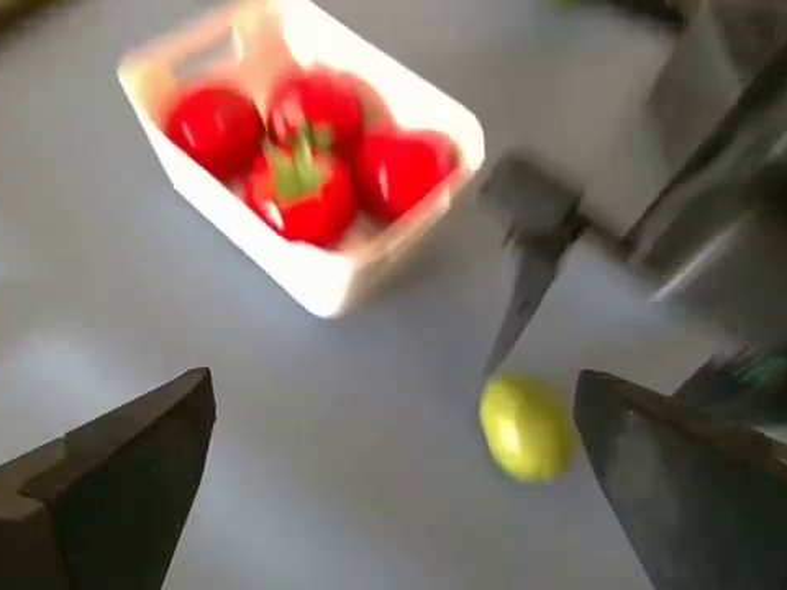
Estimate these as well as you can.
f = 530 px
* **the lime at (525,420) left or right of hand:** right
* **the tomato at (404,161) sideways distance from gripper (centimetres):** right 2.2
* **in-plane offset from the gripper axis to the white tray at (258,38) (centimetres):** left 7.6; up 10.3
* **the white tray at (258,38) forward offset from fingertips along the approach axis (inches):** 12.6
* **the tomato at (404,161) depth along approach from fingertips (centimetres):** 23.3
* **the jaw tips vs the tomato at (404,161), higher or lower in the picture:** lower
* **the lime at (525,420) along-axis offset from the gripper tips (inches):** 5.7
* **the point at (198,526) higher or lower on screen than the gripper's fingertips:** lower
